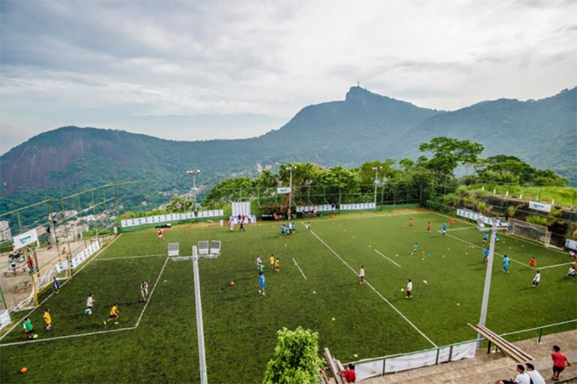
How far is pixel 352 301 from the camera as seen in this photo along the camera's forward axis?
1697 cm

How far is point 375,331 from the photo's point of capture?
1401cm

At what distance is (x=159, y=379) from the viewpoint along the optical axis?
11.1m

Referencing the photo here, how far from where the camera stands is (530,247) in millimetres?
26797

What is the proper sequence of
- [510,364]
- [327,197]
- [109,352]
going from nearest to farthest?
[510,364]
[109,352]
[327,197]

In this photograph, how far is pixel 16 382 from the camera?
36.5ft

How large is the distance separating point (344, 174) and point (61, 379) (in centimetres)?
3799

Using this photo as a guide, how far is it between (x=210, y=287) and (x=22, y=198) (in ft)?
252

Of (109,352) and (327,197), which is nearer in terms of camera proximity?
(109,352)

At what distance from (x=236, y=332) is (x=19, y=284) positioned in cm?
1601

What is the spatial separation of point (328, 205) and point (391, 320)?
91.0ft

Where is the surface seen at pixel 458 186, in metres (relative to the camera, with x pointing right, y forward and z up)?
(26.27, 44.25, 0.81)

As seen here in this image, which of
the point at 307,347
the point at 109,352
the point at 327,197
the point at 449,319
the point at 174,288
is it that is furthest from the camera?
the point at 327,197

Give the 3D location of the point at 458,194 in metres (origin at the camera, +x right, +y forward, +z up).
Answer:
(24.53, 41.31, -0.43)

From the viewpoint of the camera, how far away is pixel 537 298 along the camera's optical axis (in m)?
17.2

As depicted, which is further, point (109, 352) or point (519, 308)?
point (519, 308)

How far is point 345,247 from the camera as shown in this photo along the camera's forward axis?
1062 inches

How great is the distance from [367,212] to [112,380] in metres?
37.4

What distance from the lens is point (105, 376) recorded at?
11.3 meters

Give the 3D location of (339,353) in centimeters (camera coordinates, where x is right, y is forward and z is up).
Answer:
(223, 1241, -702)

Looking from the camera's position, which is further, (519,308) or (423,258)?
(423,258)

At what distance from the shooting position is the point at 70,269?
21.0 meters

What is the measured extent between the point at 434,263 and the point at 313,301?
39.0 feet
